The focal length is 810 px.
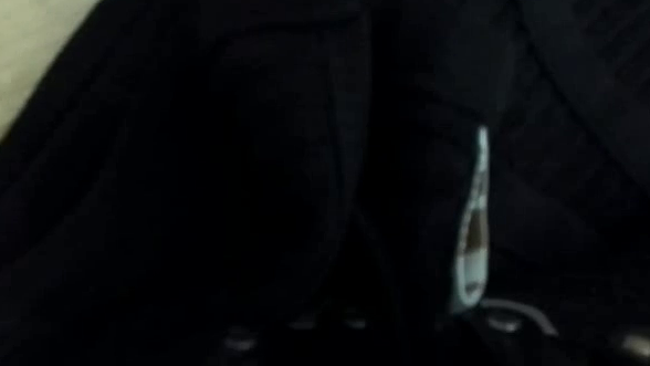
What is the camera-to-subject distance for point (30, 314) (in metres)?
0.160

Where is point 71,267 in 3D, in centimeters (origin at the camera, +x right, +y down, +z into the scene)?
(-5.2, 1.7, 16.2)

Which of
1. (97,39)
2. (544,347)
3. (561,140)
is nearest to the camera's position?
(544,347)

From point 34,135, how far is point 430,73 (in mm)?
82

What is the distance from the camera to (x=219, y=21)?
14.4 centimetres

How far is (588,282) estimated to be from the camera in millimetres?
174

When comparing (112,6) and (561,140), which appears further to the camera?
(561,140)

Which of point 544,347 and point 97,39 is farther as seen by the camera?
point 97,39

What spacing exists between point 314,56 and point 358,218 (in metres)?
0.028

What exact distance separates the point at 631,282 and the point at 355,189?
0.071 metres

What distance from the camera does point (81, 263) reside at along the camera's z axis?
16.3cm

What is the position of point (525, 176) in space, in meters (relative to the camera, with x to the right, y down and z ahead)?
(0.045, -0.001, 0.189)

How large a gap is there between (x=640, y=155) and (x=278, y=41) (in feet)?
0.315

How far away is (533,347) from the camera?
0.120m

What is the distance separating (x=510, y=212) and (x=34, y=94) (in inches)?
4.21

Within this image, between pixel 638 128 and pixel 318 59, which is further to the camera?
pixel 638 128

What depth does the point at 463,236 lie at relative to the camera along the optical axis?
13.5cm

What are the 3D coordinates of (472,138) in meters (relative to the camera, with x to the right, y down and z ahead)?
(0.024, -0.007, 0.137)

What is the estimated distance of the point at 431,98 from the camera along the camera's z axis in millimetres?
140

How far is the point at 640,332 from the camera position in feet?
0.403

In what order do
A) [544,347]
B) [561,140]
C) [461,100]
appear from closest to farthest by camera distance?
[544,347], [461,100], [561,140]

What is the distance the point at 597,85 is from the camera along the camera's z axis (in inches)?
7.45
